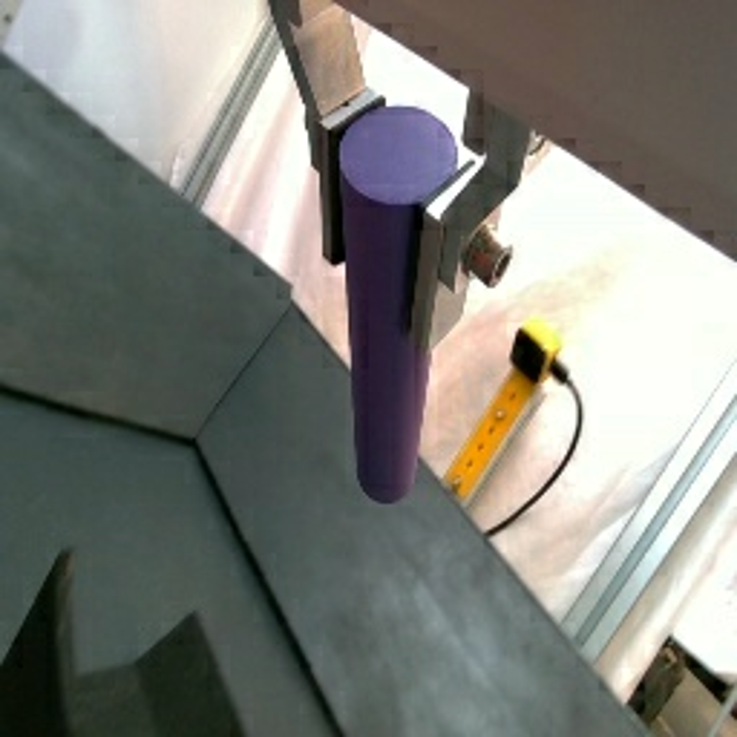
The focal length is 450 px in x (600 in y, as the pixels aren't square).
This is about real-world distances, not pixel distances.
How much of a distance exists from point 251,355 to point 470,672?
377 millimetres

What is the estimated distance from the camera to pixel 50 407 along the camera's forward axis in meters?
0.390

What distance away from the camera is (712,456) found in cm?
42.8

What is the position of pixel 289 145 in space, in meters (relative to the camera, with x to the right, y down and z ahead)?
(-0.141, -0.340, 0.901)

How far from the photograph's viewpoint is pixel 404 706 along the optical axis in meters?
0.367

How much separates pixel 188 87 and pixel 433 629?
96.3 centimetres

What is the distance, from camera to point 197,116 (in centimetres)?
101.2

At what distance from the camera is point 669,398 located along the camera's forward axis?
1.612ft

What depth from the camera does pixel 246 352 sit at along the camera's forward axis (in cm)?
58.3

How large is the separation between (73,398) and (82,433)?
0.99 inches

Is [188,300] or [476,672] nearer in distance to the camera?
[476,672]

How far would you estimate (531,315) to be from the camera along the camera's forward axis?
57.9cm

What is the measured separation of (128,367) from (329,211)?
379mm

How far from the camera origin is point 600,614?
448mm

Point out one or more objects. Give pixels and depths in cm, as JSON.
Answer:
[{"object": "long slim purple cylindrical peg", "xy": [390, 303], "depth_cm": 13.8}]

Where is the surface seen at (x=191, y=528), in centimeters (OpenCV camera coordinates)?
(-15.5, 10.8, 41.4)

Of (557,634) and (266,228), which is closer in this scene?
(557,634)

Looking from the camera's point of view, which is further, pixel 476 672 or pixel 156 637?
pixel 476 672
